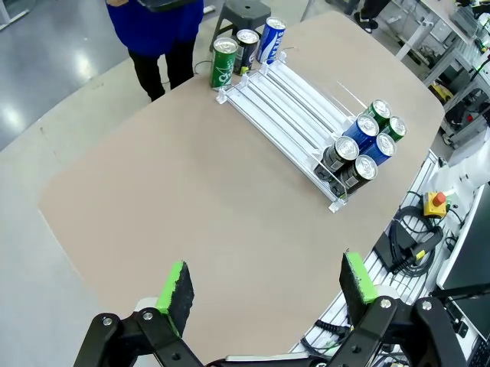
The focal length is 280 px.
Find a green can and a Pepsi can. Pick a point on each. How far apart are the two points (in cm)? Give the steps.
Green can: pixel (395, 129), depth ≈ 53.5 cm
Pepsi can: pixel (364, 129), depth ≈ 51.5 cm
Gap across the image ≈ 8.6 cm
Depth gap = 53.5 − 51.5 = 2.0 cm
Total distance = √(gap across the image² + depth gap²) = √(8.6² + 2.0²) = 8.8 cm
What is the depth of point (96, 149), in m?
0.54
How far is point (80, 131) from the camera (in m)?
1.46
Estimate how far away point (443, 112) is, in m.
0.82
